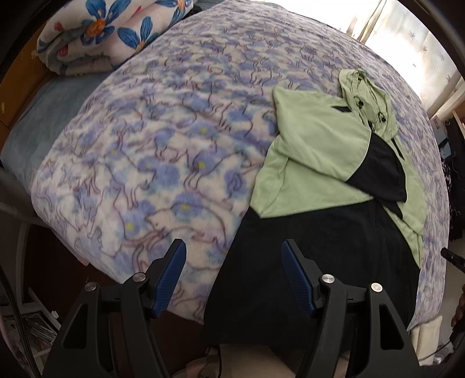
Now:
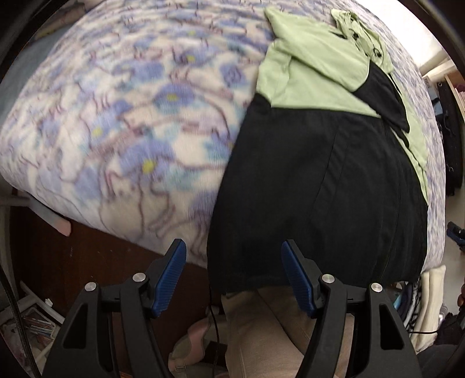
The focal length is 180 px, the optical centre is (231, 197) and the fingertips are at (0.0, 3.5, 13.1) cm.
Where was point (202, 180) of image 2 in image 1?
[203, 277]
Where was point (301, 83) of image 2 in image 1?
[292, 187]
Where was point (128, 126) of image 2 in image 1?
[153, 228]
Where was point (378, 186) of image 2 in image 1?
[351, 273]
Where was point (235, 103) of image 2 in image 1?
[233, 213]
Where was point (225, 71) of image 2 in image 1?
[229, 179]
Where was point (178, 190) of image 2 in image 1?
[187, 281]
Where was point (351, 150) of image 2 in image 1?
[329, 246]
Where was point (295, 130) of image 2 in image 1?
[276, 238]
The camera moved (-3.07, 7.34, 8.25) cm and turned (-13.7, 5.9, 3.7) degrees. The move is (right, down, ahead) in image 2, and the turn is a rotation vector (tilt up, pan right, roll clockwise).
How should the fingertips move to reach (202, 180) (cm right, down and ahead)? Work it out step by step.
In image 1: (203, 277)
Lens distortion: too large to triangulate
Depth ~ 17.6 cm
Right of the camera = (x - centre x) * depth / focal length = (202 - 231) * 17.6 / 180 = -2.8 cm
Down from the camera = (y - centre y) * depth / focal length = (180 - 197) * 17.6 / 180 = -1.7 cm
Offset = (right, down, depth) - fingertips = (-2.8, -1.7, 17.6) - (0.0, 3.5, 13.1) = (-2.8, -5.2, 4.5) cm
Between the fingers? no
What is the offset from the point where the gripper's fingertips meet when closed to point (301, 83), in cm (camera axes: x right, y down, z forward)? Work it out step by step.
In image 1: (292, 187)
Lens distortion: too large to triangulate
Depth ~ 20.7 cm
Right of the camera ~ 10.1 cm
Down from the camera ~ -16.5 cm
Offset = (right, down, depth) - fingertips = (10.1, -16.5, 20.7) - (0.0, 3.5, 13.1) = (10.1, -20.0, 7.6) cm
Between the fingers? no
